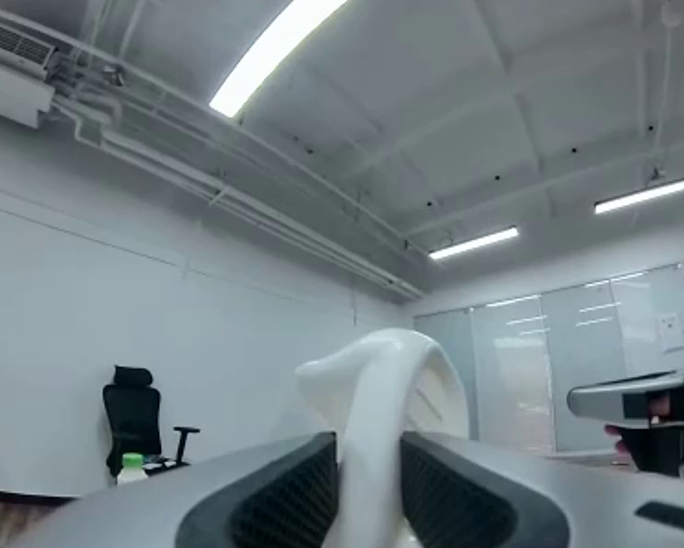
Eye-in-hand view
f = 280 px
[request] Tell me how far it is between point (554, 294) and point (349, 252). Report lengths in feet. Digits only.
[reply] 10.6
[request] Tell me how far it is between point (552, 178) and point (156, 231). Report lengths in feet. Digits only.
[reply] 15.4
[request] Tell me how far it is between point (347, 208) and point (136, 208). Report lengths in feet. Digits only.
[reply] 8.4
